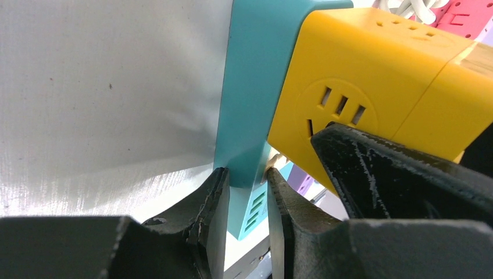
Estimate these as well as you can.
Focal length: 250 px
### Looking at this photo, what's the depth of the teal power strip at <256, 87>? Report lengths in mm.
about 118 millimetres

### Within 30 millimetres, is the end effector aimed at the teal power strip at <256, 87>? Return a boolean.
false

